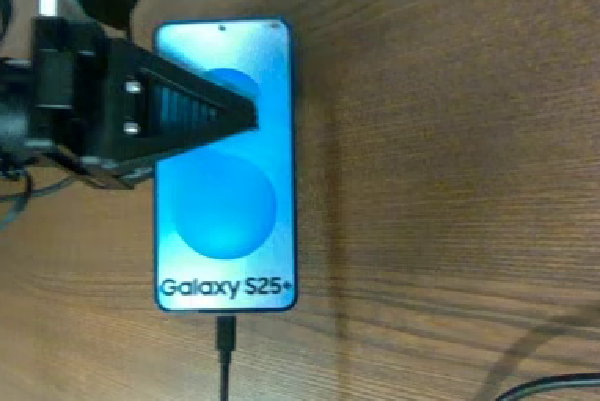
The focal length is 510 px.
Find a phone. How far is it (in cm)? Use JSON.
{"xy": [236, 55], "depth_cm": 23.7}
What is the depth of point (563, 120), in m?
0.195
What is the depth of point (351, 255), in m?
0.265
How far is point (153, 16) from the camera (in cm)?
42.4
